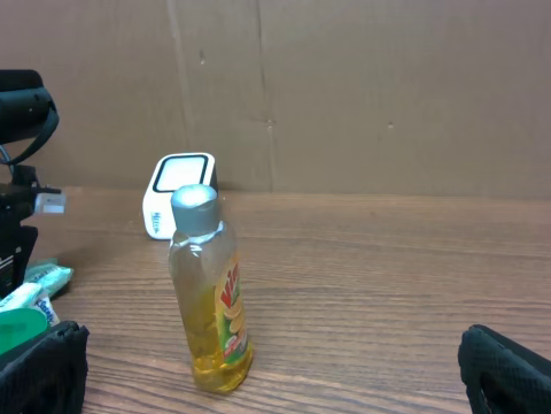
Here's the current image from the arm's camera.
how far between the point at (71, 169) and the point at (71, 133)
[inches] 3 inches
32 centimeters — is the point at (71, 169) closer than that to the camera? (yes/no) no
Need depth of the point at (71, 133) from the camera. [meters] 0.71 meters
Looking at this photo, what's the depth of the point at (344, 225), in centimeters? 52 centimeters
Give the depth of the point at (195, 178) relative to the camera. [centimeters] 53 centimeters
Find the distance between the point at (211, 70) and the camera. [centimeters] 59 centimeters
